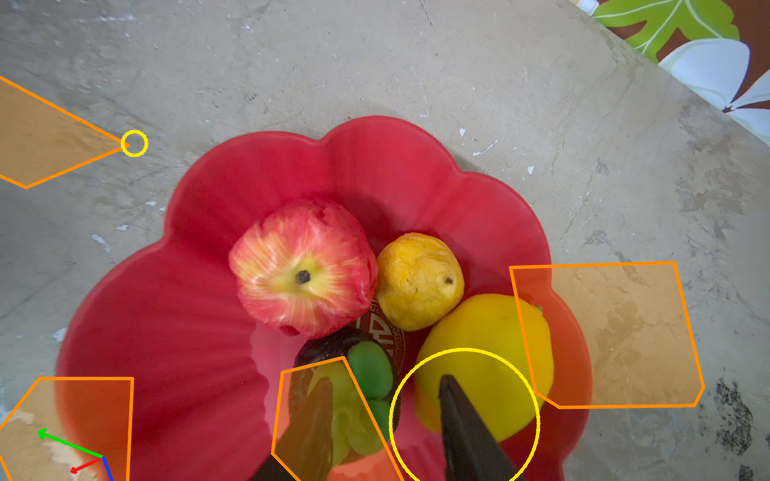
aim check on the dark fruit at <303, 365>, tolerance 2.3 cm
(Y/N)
N
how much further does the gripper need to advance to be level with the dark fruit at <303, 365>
around 3.2 cm
